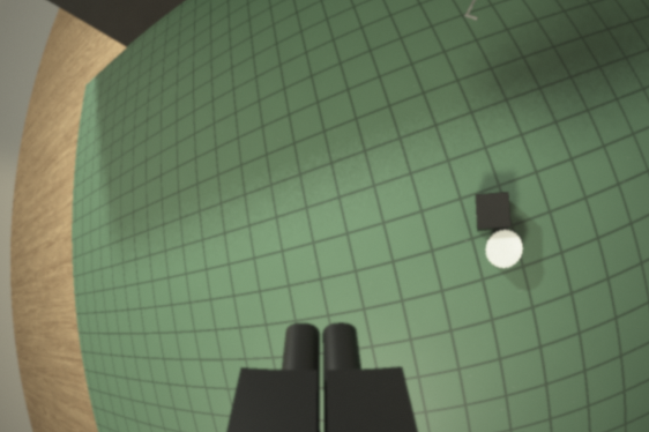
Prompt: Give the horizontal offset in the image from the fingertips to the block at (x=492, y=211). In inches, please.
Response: Close to 5 inches to the right.

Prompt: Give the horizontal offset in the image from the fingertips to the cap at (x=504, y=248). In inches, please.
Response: Close to 6 inches to the right.

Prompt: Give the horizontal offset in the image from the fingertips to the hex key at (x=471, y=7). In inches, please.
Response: Close to 7 inches to the right.

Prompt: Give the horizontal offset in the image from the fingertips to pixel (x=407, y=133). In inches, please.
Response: Close to 3 inches to the right.

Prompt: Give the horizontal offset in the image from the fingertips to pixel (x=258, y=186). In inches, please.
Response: Close to 3 inches to the left.

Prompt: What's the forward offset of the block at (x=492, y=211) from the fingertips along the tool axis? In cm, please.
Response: Looks like 14 centimetres.

